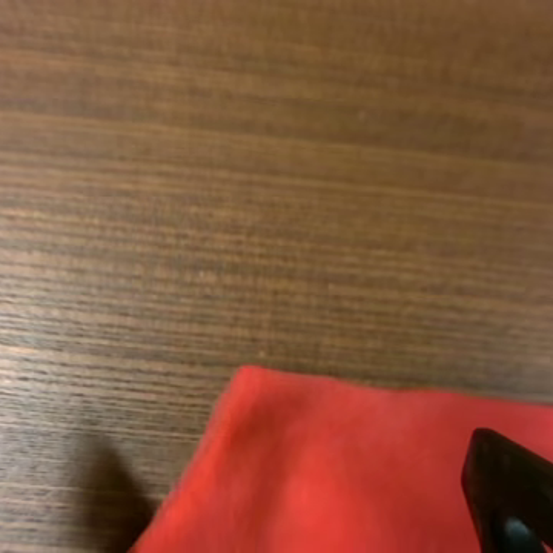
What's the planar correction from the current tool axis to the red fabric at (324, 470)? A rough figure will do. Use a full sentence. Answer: The in-plane displacement between the gripper axis and the red fabric at (324, 470) amounts to 26 millimetres to the right and 32 millimetres down.
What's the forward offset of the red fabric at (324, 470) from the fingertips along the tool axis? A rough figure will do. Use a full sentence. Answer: The approach depth from the fingertips to the red fabric at (324, 470) is about 26 millimetres.
